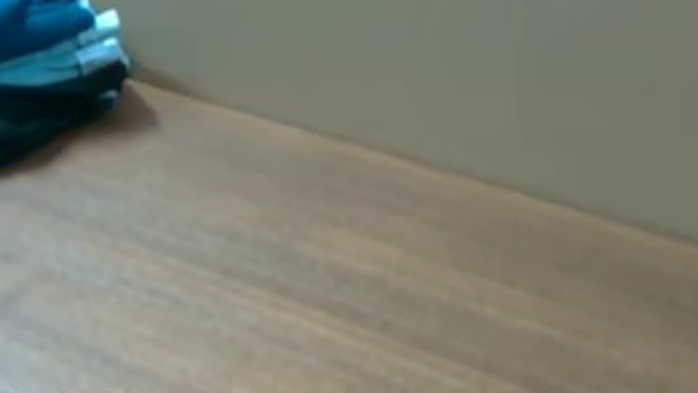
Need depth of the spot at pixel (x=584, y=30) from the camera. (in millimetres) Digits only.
587

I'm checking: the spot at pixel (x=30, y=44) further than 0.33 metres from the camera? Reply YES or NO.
YES

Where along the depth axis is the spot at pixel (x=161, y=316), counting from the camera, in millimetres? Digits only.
461

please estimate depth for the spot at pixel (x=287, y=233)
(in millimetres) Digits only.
558

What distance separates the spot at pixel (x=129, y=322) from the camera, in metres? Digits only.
0.454

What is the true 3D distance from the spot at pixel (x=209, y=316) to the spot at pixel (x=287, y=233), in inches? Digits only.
4.2

